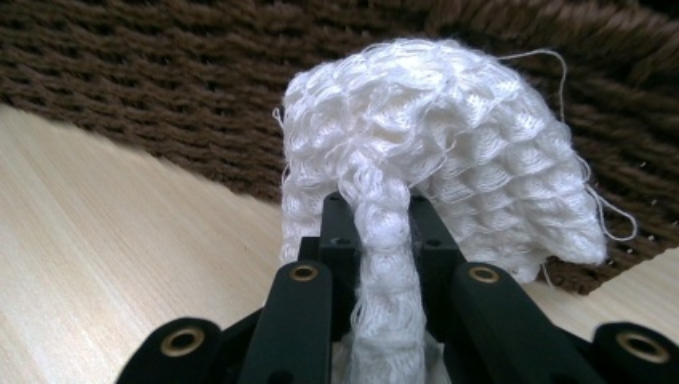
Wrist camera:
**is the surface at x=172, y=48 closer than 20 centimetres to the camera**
Yes.

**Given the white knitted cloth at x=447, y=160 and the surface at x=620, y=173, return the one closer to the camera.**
The white knitted cloth at x=447, y=160.

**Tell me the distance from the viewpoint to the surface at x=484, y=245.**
Approximately 11.1 centimetres.

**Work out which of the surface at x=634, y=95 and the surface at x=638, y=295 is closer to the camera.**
The surface at x=634, y=95.

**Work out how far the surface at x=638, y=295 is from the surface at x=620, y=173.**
Approximately 10.6 centimetres.

